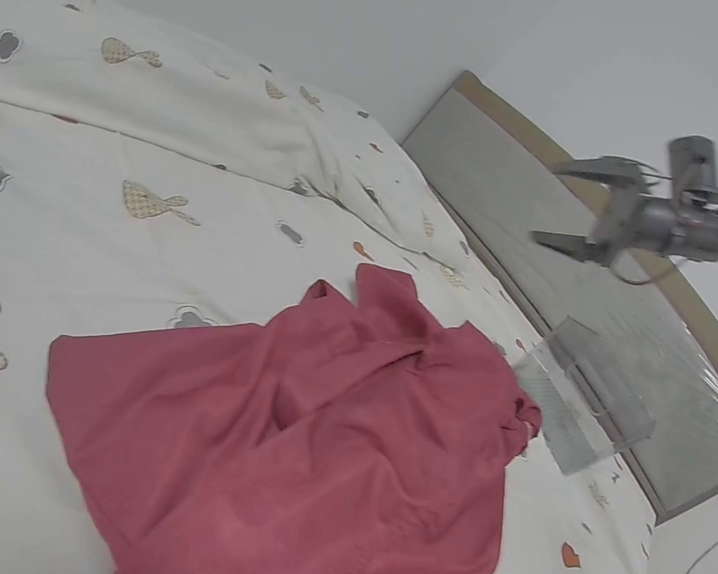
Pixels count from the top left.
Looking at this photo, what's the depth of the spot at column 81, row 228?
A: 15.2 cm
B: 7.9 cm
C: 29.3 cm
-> C
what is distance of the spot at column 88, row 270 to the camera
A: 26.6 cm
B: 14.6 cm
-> A
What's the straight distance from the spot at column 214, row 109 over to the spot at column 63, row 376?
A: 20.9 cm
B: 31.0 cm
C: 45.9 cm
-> C
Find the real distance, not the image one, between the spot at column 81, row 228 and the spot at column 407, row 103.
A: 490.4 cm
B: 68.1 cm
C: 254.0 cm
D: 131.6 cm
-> D
